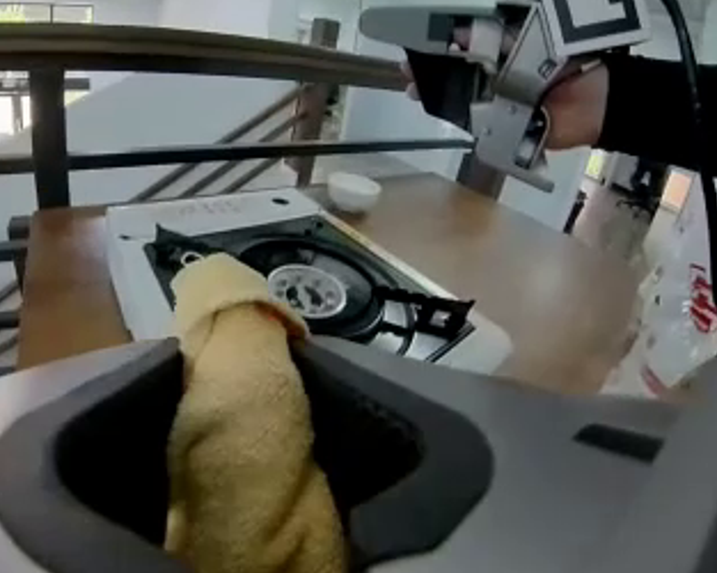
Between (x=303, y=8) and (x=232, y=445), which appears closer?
(x=232, y=445)

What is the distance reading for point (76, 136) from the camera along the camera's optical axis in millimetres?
1331

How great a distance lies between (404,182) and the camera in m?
0.889

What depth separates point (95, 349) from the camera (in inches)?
10.06

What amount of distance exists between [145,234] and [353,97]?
14.400 ft

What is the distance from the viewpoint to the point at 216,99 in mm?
1841

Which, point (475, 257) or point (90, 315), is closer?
point (90, 315)

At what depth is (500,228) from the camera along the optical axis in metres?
0.765

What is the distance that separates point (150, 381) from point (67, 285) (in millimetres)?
335

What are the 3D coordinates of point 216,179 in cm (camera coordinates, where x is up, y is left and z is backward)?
(69.9, 94.1, -212.5)

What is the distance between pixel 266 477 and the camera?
8.1cm

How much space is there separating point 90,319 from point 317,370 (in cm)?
30.2

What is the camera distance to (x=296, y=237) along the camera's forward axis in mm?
350

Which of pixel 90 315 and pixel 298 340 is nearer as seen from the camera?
pixel 298 340

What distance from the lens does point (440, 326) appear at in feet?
1.019

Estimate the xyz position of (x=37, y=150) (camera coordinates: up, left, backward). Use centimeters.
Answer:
(18.7, 49.6, -35.5)

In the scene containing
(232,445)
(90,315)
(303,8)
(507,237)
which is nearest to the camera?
(232,445)

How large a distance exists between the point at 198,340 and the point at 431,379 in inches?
2.37

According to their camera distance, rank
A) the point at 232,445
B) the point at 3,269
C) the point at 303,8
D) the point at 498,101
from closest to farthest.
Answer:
the point at 232,445, the point at 498,101, the point at 3,269, the point at 303,8

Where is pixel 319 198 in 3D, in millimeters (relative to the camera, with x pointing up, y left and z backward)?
(169, 71, -666)

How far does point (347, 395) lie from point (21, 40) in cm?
59.0

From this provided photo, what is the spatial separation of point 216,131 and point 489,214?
1849 mm

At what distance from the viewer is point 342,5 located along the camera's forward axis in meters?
3.120
